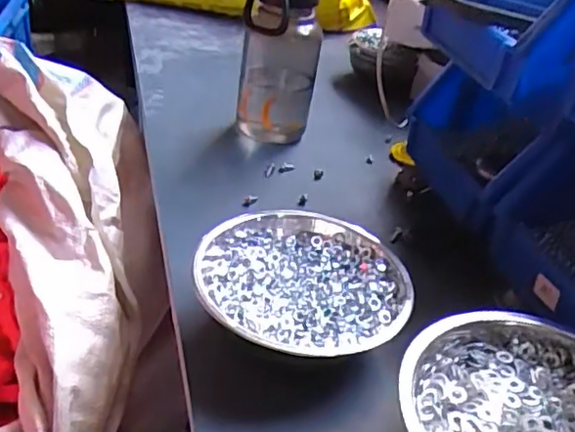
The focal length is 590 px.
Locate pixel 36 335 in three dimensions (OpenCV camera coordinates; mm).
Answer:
(-233, 112, 544)

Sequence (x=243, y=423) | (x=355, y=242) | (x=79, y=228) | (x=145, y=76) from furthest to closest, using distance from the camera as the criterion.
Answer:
(x=145, y=76)
(x=79, y=228)
(x=355, y=242)
(x=243, y=423)

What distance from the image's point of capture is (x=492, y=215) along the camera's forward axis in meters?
0.568

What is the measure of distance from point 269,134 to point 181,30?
40.9 cm

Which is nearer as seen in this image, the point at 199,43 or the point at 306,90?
the point at 306,90

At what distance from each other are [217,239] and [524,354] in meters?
0.252

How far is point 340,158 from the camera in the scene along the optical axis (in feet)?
2.447

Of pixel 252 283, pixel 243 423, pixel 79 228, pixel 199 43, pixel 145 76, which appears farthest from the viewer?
pixel 199 43

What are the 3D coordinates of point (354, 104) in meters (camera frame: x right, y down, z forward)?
(0.105, -0.175, 0.938)

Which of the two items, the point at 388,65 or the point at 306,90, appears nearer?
the point at 306,90

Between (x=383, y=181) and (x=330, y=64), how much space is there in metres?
0.345

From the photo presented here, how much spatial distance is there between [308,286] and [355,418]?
0.109 m

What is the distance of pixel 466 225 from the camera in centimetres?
58.5

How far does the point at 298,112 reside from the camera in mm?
764

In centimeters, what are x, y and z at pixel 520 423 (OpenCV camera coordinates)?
(14.4, 12.9, 35.9)

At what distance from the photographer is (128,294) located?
1.971 ft

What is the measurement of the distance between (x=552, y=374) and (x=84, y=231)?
1.454 ft

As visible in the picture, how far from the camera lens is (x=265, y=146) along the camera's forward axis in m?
0.754

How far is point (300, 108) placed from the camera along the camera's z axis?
761 mm

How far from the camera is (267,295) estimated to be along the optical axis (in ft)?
1.474

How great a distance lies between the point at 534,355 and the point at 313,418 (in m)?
0.162

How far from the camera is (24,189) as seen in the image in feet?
1.982

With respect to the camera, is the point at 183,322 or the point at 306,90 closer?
the point at 183,322
